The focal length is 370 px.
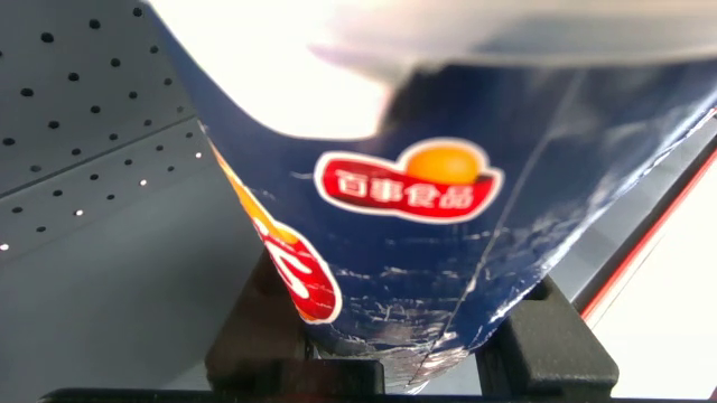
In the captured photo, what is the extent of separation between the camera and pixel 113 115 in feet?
0.859

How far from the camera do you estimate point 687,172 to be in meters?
0.407

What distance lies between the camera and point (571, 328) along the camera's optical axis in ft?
0.237

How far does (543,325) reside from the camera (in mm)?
72

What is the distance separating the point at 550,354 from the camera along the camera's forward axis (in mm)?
67

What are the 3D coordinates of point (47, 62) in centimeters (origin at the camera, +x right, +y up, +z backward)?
(-18.9, 8.7, -22.0)

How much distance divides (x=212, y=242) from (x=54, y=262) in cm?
11.5

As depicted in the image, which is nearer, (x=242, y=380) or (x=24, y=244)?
(x=242, y=380)

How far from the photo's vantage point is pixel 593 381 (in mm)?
63

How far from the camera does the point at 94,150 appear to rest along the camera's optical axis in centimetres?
26.6

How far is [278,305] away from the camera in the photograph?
7.9 centimetres

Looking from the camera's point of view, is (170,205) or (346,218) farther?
(170,205)

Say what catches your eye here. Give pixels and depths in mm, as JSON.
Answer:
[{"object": "can", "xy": [448, 202], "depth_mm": 41}]

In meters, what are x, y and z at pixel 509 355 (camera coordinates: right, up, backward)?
(0.030, -0.029, -0.071)

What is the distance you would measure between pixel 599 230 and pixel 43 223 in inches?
17.99

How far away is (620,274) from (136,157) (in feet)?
1.337

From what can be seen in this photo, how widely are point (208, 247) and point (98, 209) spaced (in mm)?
92
